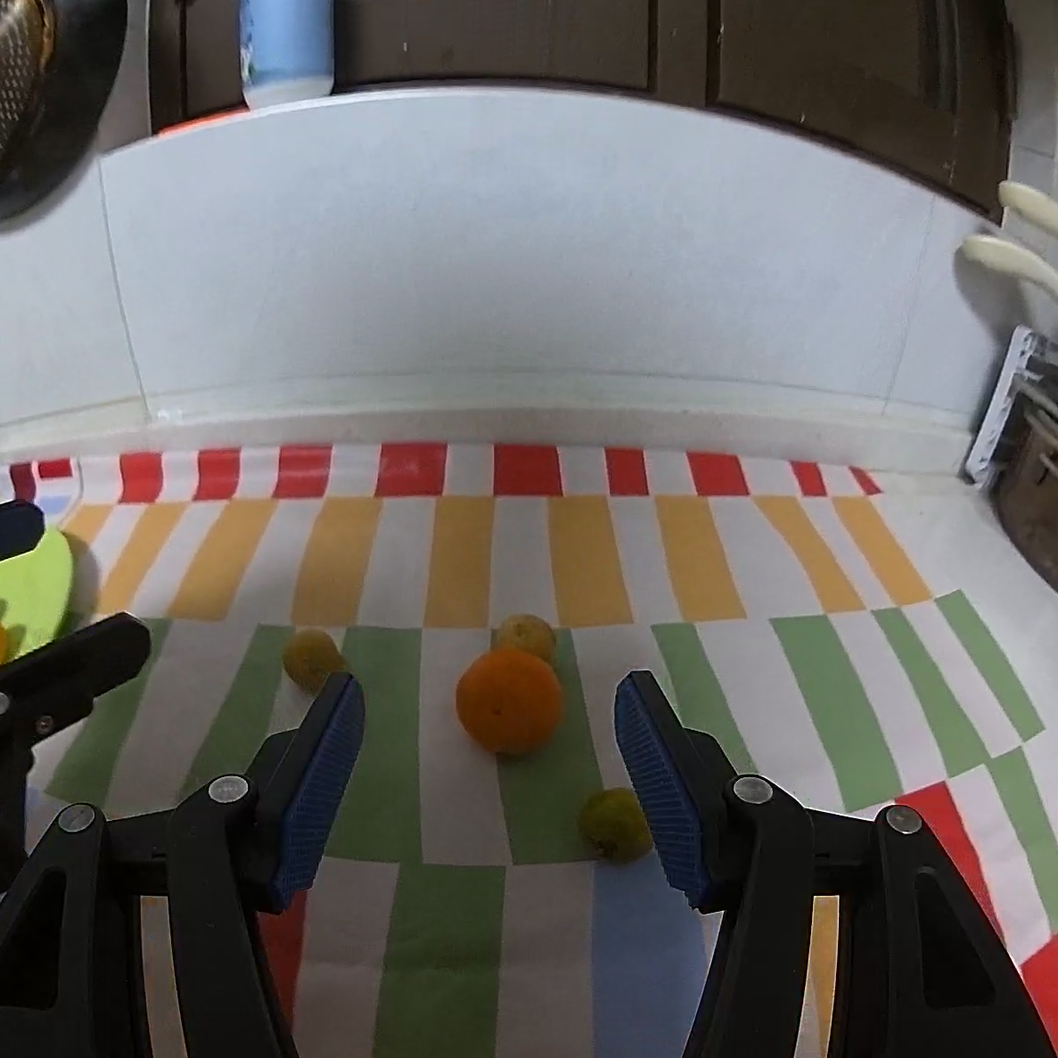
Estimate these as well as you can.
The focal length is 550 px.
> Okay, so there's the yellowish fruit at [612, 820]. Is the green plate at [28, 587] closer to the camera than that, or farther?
farther
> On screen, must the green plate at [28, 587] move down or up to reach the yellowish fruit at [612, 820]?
down
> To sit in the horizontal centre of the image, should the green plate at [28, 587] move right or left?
right
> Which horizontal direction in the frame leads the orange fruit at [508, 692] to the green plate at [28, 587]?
left
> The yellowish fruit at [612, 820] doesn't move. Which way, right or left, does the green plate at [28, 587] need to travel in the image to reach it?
right
